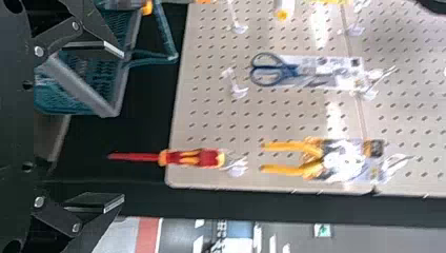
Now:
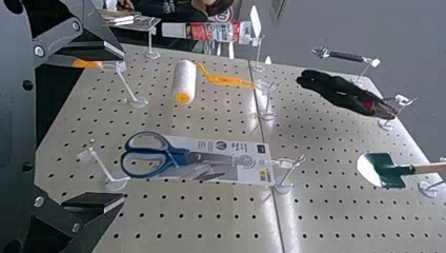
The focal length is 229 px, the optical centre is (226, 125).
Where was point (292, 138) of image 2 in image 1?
[379, 52]
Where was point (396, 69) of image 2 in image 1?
out of view
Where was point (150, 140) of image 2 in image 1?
[268, 59]
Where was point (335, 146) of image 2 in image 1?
[422, 57]
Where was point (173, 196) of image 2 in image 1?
[280, 101]
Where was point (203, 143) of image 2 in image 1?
[306, 60]
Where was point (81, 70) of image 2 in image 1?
[184, 2]
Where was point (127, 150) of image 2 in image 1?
[254, 67]
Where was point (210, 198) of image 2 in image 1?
[308, 103]
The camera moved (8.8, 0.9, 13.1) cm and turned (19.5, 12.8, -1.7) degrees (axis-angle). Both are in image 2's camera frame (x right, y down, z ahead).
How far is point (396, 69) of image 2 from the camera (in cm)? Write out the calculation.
Same point in image 1: out of view, so can't triangulate
Estimated depth ≈ 177.0 cm
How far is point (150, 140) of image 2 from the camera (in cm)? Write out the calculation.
Same point in image 1: (268, 59)
Lens distortion: small
Corrected for the turn = (268, 59) rotated by (-19.5, -12.8, 1.7) degrees = (216, 140)
Disparity in x = 216 - 150 = 66 px
Pixels from centre = 216 - 226 = -10 px
Depth = (focal length × move right - pixels from centre × move ahead) / disparity = (229 × 8.8 - (-10) × 13.1) / 66 = (2015.2 - (-131)) / 66 = 2146.2 / 66 = 32.5 cm
